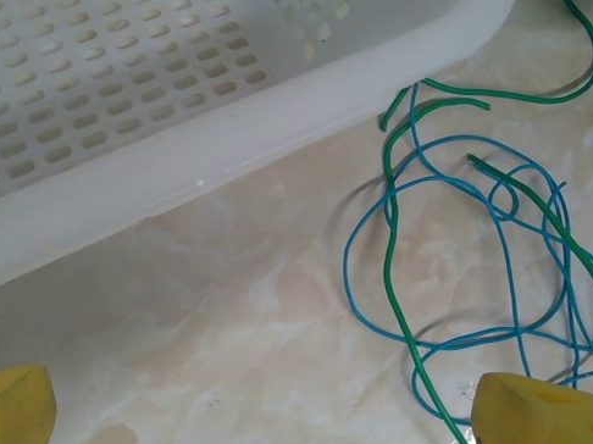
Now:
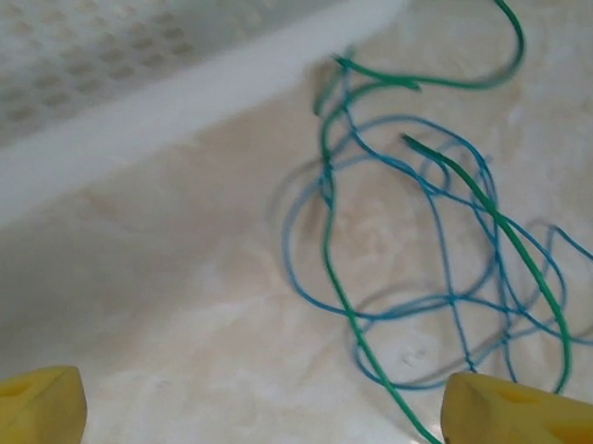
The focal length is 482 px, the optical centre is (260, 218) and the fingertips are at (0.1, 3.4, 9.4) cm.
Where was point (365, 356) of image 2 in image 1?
[423, 387]
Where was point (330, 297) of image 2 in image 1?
[388, 322]
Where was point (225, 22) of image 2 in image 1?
[293, 35]
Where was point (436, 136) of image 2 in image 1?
[505, 157]
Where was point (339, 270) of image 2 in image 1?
[399, 294]
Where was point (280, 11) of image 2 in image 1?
[355, 27]
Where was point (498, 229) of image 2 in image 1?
[569, 257]
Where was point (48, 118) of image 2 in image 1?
[110, 127]
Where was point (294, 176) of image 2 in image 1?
[355, 194]
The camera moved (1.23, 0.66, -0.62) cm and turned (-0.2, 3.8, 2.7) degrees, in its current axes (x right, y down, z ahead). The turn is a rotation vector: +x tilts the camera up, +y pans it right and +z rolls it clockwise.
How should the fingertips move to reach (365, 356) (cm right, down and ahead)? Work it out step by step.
In image 1: (423, 387)
Lens distortion: small
Corrected for the turn = (423, 387) rotated by (0.2, -3.8, -2.7) degrees = (395, 375)
Shift in x = 395 - 365 = 30 px
Pixels from centre = 395 - 260 = 135 px
Depth = (focal length * move right - pixels from centre * move ahead) / shift = (482 * 1.23 - 135 * (-0.62)) / 30 = (592.86 - (-83.7)) / 30 = 676.56 / 30 = 22.6 cm
Right of the camera = (x - centre x) * depth / focal length = (365 - 260) * 22.6 / 482 = 4.9 cm
Down from the camera = (y - centre y) * depth / focal length = (356 - 218) * 22.6 / 482 = 6.5 cm
From the fingertips = (right, down, depth) - fingertips = (4.9, 6.5, 22.6) - (0.1, 3.4, 9.4) = (4.8, 3.1, 13.2) cm
Between the fingers? no
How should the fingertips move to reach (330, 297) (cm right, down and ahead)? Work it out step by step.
In image 1: (388, 322)
Lens distortion: small
Corrected for the turn = (388, 322) rotated by (0.2, -3.8, -2.7) degrees = (359, 313)
Shift in x = 359 - 330 = 29 px
Pixels from centre = 359 - 260 = 99 px
Depth = (focal length * move right - pixels from centre * move ahead) / shift = (482 * 1.23 - 99 * (-0.62)) / 29 = (592.86 - (-61.38)) / 29 = 654.24 / 29 = 22.6 cm
Right of the camera = (x - centre x) * depth / focal length = (330 - 260) * 22.6 / 482 = 3.3 cm
Down from the camera = (y - centre y) * depth / focal length = (297 - 218) * 22.6 / 482 = 3.7 cm
From the fingertips = (right, down, depth) - fingertips = (3.3, 3.7, 22.6) - (0.1, 3.4, 9.4) = (3.2, 0.3, 13.2) cm
Between the fingers? no
